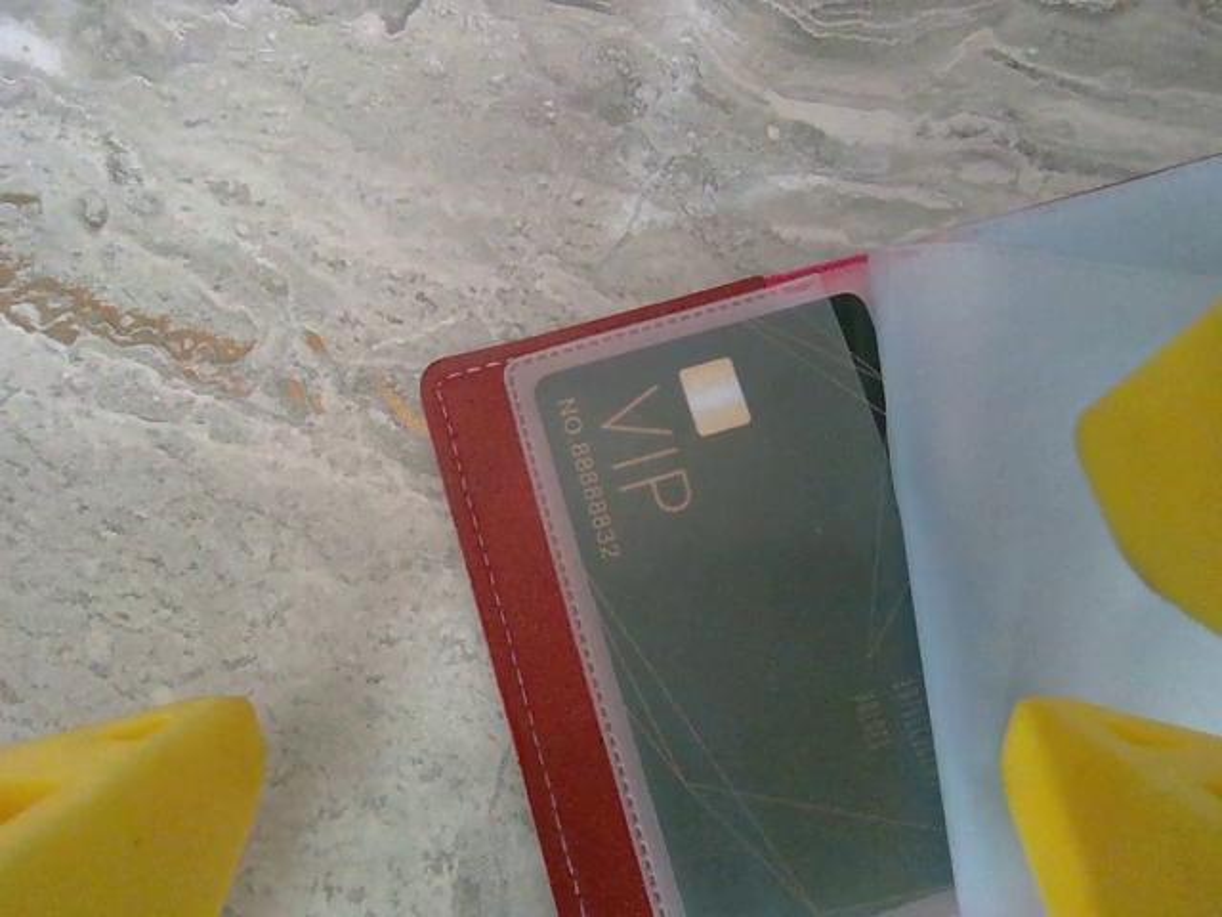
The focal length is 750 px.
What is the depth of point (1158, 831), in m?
0.07
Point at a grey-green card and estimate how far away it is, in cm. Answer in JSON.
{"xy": [718, 453], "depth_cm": 11.3}
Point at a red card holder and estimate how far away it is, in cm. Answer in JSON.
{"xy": [596, 870], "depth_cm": 10.4}
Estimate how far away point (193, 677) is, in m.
0.11
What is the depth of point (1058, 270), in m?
0.12
